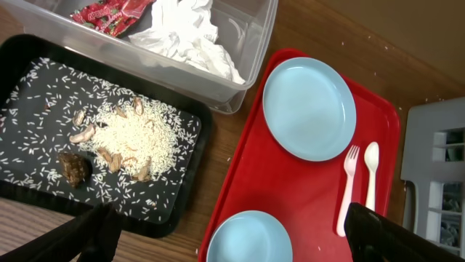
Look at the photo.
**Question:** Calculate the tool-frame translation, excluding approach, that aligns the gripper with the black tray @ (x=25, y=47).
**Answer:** 27.0 cm left; 3.7 cm up

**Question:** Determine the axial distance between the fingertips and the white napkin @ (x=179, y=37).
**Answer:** 30.1 cm

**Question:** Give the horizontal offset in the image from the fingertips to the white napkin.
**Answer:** 7.9 cm left

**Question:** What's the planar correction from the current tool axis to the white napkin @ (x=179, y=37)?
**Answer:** 7.9 cm left; 4.4 cm up

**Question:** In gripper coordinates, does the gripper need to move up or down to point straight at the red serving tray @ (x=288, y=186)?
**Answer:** down

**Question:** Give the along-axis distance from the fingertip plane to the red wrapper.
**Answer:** 31.9 cm

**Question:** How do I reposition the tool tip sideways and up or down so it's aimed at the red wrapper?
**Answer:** 18.6 cm left; 7.4 cm up

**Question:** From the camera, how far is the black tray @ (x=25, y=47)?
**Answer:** 30.3 cm

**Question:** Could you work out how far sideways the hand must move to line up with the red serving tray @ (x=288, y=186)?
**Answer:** 9.1 cm right

